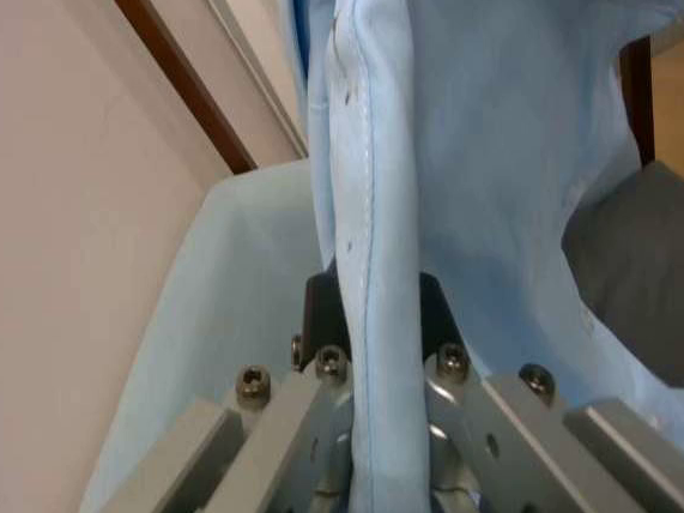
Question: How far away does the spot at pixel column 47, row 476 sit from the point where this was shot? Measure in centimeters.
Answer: 43 cm

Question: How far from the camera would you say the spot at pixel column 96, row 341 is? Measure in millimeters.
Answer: 526 mm

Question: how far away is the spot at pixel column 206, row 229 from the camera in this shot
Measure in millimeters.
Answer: 674 mm

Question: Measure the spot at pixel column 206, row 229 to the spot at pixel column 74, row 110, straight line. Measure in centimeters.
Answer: 24 cm

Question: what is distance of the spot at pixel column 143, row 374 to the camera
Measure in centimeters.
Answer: 52 cm

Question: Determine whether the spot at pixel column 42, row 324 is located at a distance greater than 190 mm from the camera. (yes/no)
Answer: Yes

